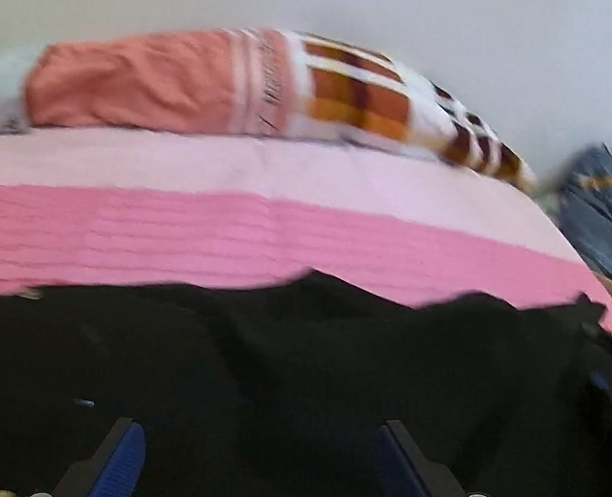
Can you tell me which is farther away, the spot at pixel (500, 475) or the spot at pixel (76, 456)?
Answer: The spot at pixel (500, 475).
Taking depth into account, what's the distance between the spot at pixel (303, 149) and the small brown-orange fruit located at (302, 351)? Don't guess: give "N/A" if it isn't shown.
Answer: N/A
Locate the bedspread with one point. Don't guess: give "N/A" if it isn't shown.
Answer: (131, 224)
